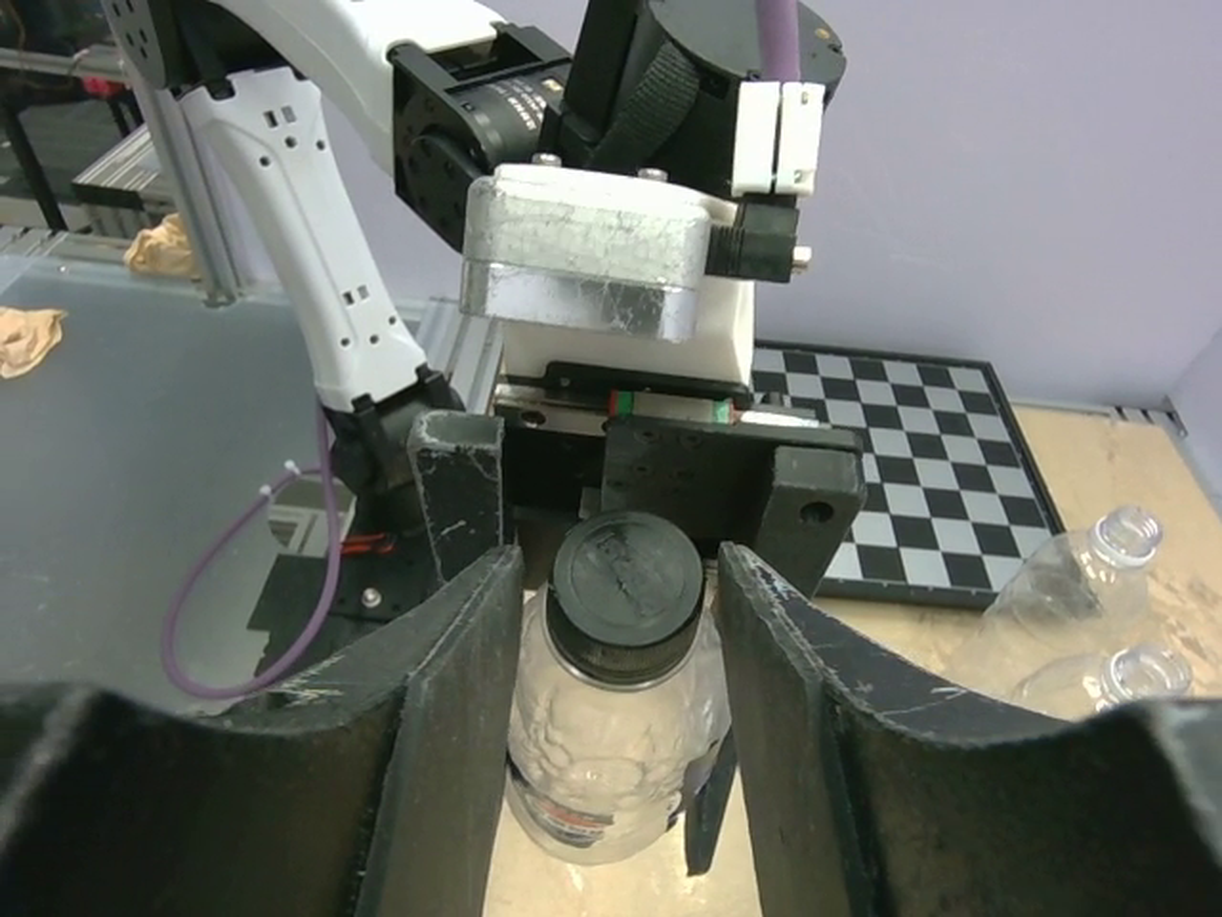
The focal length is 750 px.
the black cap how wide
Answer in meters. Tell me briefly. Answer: It measures about 0.029 metres.
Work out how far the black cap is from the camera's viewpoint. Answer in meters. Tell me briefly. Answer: About 0.144 metres from the camera.
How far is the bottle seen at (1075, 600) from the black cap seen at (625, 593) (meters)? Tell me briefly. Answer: Estimated: 0.390 metres.
